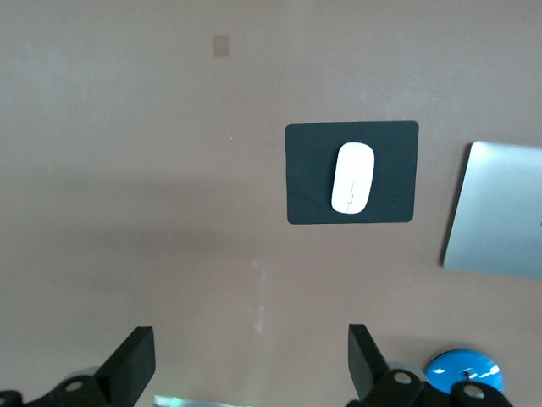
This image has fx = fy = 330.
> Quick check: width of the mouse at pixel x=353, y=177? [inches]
2.3 inches.
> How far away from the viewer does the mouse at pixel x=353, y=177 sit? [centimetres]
51.0 centimetres.
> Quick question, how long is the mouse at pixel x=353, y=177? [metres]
0.113 metres.
